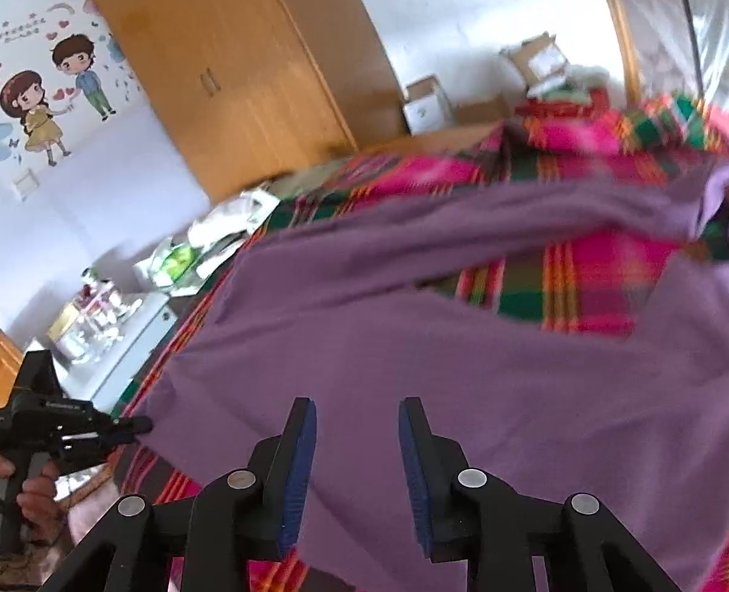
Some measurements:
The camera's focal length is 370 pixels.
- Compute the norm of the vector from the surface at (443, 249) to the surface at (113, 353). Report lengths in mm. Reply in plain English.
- The direct distance between the surface at (443, 249) and the surface at (113, 353) works out to 914 millimeters.
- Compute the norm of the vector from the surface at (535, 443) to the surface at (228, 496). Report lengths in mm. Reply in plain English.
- The direct distance between the surface at (535, 443) and the surface at (228, 496) works out to 172 millimeters.
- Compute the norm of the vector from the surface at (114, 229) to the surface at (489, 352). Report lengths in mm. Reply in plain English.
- The direct distance between the surface at (114, 229) and the surface at (489, 352) works out to 1464 millimeters.
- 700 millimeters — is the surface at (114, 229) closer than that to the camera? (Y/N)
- N
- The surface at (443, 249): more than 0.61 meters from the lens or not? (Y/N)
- N
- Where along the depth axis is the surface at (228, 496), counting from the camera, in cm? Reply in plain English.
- The surface at (228, 496) is at a depth of 6.8 centimeters.
